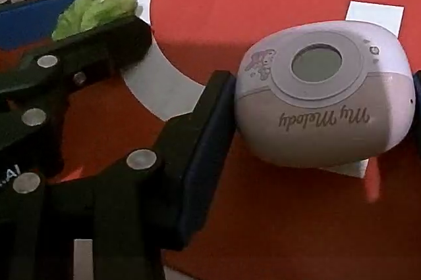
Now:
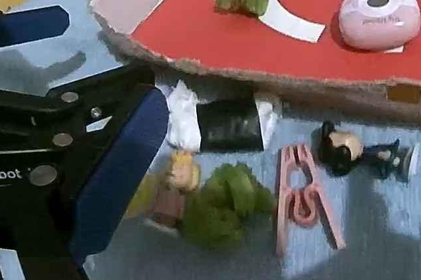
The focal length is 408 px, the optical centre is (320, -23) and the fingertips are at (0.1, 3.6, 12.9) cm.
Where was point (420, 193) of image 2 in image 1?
out of view
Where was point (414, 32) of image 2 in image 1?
[394, 136]
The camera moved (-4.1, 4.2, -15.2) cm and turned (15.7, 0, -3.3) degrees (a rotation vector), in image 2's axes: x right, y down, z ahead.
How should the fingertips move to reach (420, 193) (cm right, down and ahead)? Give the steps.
Same point in image 1: out of view, so can't triangulate
Estimated depth ≈ 17.6 cm
Right of the camera ≈ 4.9 cm
Down from the camera ≈ 10.7 cm
Offset = (right, down, depth) − fingertips = (4.9, 10.7, 17.6) − (0.1, 3.6, 12.9) = (4.8, 7.1, 4.7) cm
If I closed now, would that point be between the fingertips? no
